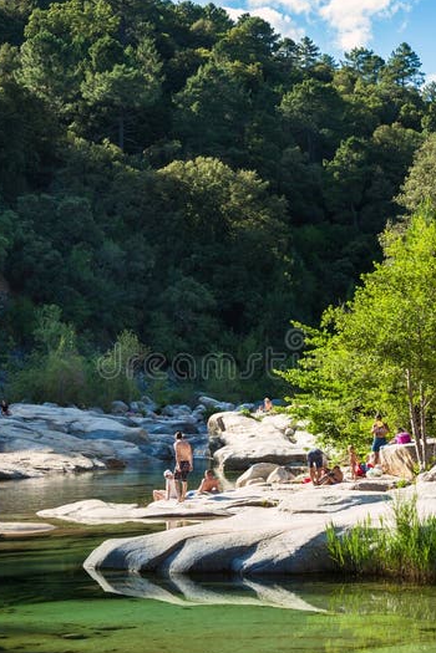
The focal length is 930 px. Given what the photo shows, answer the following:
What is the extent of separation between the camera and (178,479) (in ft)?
61.0

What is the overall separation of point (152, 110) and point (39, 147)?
1457cm

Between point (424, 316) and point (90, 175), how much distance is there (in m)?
47.9

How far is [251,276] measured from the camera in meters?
67.8

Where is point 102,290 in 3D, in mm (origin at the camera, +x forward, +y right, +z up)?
(58821, -7228, 2259)

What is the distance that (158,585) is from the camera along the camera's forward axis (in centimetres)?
1127

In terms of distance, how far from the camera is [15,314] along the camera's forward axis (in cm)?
5519

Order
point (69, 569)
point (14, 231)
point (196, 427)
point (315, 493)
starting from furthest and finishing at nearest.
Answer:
1. point (14, 231)
2. point (196, 427)
3. point (315, 493)
4. point (69, 569)

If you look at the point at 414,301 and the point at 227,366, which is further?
the point at 227,366

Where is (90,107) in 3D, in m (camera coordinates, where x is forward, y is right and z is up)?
(73.82, -9.99, 17.16)

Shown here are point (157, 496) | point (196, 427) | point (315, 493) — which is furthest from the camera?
point (196, 427)

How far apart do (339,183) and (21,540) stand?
220ft

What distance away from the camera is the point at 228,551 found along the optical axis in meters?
11.8

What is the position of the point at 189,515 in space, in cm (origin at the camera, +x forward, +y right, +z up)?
(1579, -48, -322)

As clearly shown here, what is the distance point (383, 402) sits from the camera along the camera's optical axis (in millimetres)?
20511

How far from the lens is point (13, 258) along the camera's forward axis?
186 feet

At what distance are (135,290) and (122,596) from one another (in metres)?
51.4

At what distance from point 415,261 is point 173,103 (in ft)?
192

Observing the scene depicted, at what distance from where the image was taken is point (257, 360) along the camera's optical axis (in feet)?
205

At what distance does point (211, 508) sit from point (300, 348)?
50.2 meters

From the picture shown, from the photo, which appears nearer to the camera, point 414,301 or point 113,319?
point 414,301

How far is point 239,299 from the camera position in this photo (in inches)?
2616
